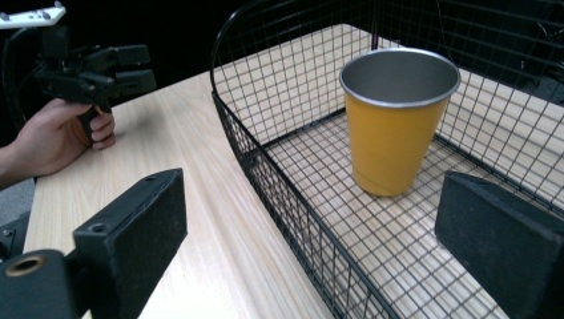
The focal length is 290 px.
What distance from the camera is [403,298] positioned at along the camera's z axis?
0.215 metres

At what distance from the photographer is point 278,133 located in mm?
382

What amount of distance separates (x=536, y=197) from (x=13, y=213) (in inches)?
70.54

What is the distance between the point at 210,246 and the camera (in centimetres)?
27.4

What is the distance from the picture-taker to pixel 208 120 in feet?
1.413

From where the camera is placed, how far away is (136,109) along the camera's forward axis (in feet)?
1.598

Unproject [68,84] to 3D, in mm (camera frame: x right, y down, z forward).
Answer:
(-237, -83, 319)

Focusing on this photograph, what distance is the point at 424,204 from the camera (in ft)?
0.880

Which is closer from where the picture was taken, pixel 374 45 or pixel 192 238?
pixel 192 238

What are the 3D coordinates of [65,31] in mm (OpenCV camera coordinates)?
(-246, -146, 327)

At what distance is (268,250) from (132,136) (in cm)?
29.3

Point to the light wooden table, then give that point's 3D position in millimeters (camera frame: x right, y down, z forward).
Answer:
(201, 200), at (-88, 45, 318)

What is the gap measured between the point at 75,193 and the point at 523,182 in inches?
19.44

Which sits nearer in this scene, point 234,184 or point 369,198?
point 369,198

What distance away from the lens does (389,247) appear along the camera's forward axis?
24.4 centimetres

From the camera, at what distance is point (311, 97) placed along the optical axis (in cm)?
43.2

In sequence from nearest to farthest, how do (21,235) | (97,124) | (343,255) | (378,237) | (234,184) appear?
(343,255)
(378,237)
(234,184)
(97,124)
(21,235)

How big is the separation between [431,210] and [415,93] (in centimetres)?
10.6
